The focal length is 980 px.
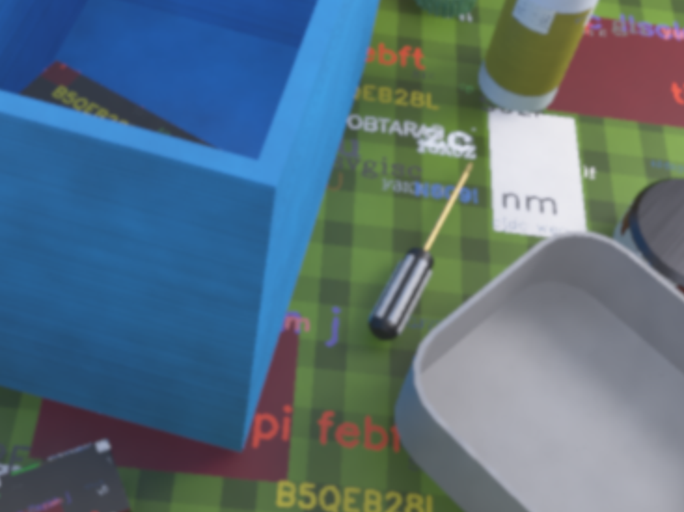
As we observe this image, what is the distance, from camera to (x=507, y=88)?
65.2 centimetres

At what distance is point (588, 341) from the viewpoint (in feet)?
1.853

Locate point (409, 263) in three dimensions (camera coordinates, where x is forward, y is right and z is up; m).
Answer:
(0.561, 0.038, -0.004)

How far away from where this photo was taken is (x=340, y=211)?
0.597 metres

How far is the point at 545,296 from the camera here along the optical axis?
0.579m

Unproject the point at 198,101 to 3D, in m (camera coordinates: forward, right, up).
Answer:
(0.628, -0.092, 0.099)

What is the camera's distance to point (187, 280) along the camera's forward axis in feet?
1.244

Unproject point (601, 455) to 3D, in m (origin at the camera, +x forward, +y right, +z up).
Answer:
(0.524, 0.139, -0.107)

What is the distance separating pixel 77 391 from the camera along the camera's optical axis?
0.487 m

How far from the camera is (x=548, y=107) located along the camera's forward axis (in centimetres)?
67.3

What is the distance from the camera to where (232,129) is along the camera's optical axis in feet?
2.030

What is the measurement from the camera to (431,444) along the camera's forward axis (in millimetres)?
486
